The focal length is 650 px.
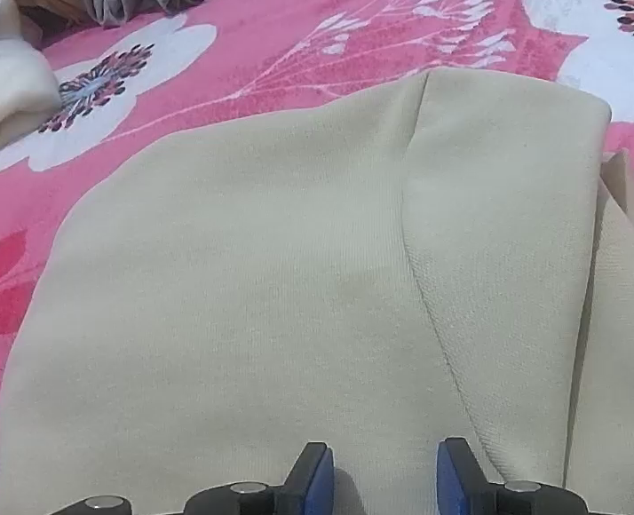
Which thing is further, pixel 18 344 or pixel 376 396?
pixel 18 344

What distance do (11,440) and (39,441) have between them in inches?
0.57

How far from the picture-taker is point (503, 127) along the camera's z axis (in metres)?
0.223

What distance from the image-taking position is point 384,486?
0.146m

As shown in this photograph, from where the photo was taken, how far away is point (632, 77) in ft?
0.972

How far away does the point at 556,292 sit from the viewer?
0.170m

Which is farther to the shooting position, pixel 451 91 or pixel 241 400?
pixel 451 91

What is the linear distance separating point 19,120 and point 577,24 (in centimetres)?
47.8

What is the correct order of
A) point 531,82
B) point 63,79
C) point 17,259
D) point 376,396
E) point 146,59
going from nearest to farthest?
point 376,396 < point 531,82 < point 17,259 < point 146,59 < point 63,79

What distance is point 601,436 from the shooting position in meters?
0.148

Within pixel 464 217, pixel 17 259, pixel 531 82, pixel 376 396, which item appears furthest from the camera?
pixel 17 259

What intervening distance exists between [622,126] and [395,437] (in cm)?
19.0

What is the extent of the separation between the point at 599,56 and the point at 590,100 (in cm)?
12.8

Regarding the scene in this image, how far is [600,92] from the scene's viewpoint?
293 millimetres

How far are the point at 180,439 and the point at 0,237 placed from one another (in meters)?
0.322

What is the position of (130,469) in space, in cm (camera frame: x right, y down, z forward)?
(-5.5, 6.0, 18.0)

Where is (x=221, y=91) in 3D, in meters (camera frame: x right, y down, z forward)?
(-0.068, -0.116, 0.453)

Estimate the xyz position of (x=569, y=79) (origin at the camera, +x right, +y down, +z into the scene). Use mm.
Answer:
(126, -92, 311)

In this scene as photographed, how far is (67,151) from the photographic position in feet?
1.622

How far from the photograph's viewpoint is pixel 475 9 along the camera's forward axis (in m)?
0.405

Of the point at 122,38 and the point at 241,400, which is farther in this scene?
the point at 122,38

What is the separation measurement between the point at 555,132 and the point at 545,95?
0.022 metres

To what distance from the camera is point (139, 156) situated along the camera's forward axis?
10.44 inches
